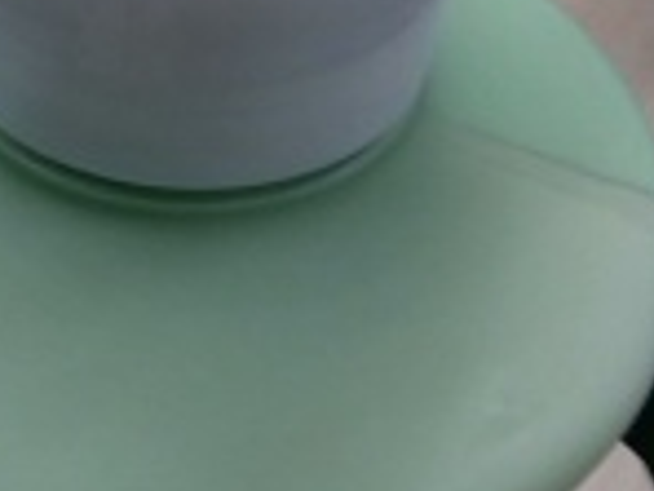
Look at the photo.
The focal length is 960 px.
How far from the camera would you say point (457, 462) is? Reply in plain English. The z-distance from the camera to point (457, 462) is 6.3 centimetres.
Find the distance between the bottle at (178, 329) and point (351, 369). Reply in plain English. The bottle at (178, 329) and point (351, 369) sit about 1.1 centimetres from each other.
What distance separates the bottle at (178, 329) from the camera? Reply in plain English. The bottle at (178, 329) has a depth from the camera of 6.3 centimetres.
